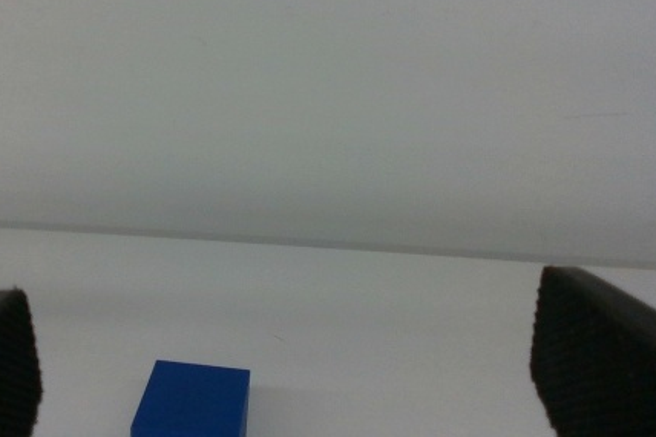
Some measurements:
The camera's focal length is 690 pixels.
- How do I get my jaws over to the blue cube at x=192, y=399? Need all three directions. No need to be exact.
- left 4 cm, down 17 cm and forward 20 cm
